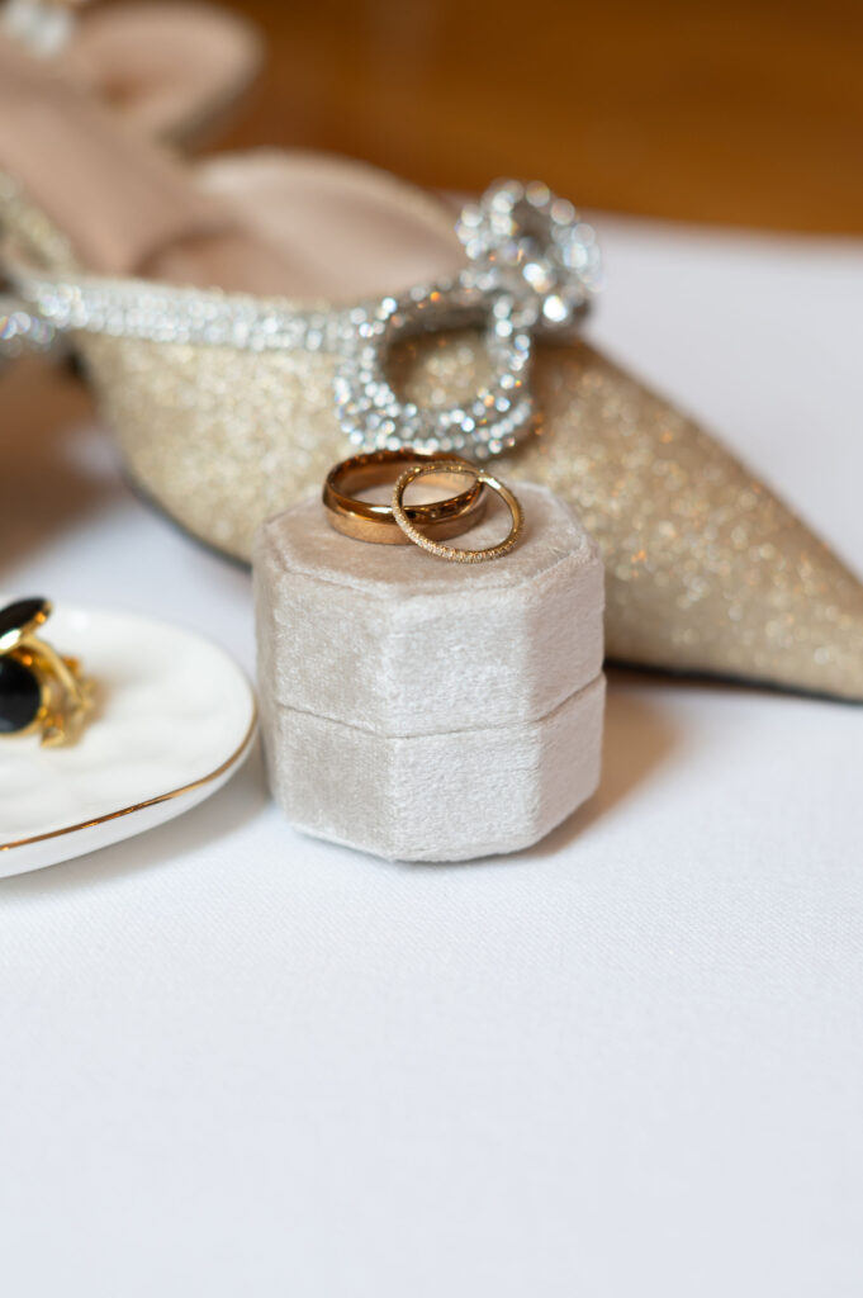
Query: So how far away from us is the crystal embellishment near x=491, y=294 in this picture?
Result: 35.6 cm
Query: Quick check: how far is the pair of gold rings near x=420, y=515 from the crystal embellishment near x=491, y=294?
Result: 8.1 cm
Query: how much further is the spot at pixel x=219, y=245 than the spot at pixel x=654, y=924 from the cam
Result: 13.9 cm
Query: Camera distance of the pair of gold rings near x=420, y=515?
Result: 28.7 cm
